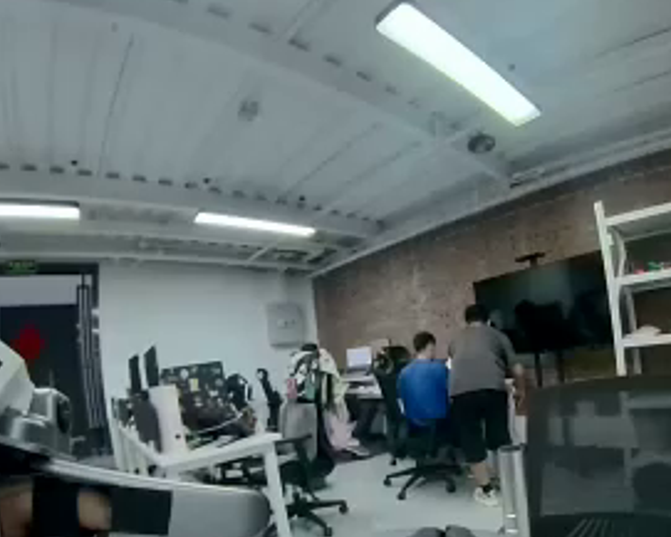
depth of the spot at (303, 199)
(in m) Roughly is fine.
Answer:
4.57 m
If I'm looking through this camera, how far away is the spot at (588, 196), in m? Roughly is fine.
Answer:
2.95 m
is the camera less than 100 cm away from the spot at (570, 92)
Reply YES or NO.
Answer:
NO
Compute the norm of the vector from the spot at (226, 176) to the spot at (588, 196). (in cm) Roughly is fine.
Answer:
346 cm
